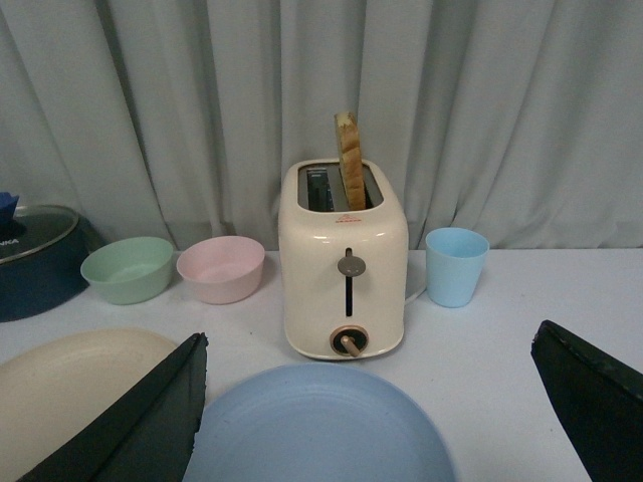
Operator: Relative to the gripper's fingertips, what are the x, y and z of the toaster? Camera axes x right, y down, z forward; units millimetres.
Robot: (11, -13, 257)
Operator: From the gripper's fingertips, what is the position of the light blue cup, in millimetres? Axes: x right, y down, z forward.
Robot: (155, 17, 378)
